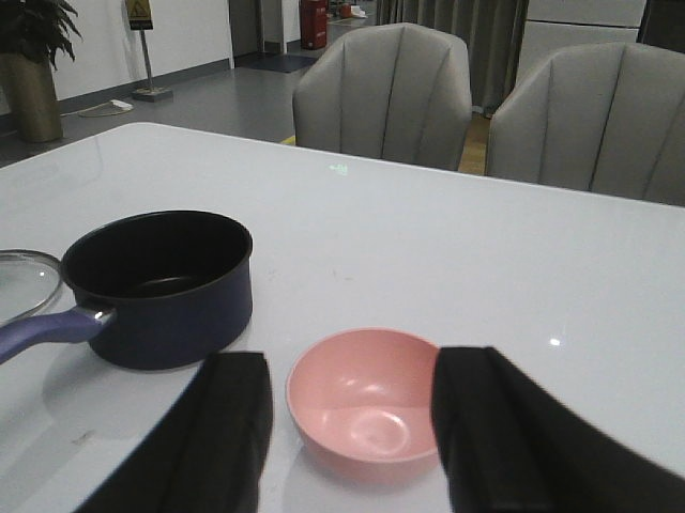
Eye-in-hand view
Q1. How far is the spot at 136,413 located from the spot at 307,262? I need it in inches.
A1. 10.8 in.

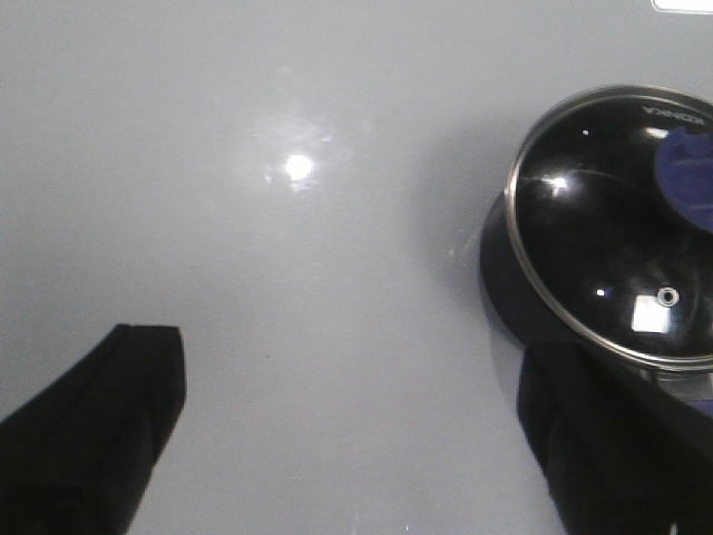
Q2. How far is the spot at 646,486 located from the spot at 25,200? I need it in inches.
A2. 16.9 in.

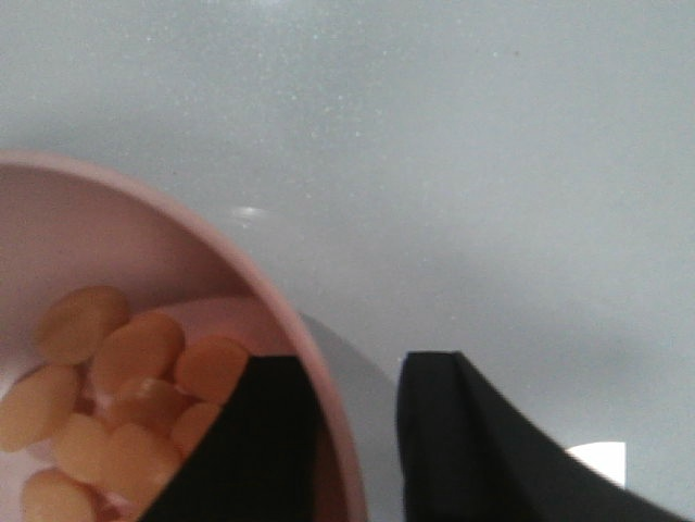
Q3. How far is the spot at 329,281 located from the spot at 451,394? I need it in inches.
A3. 2.3 in.

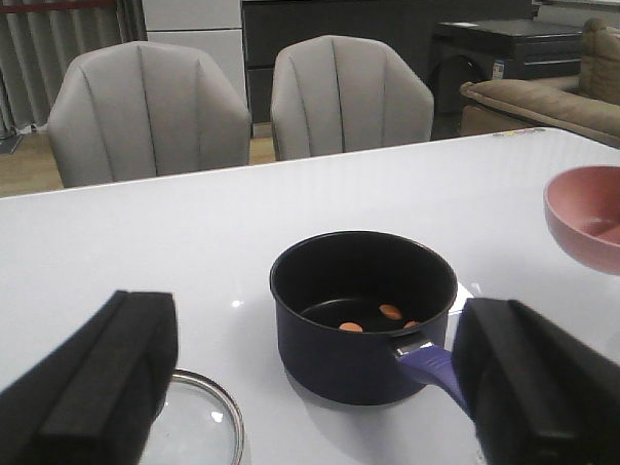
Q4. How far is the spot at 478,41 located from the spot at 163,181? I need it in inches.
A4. 67.5 in.

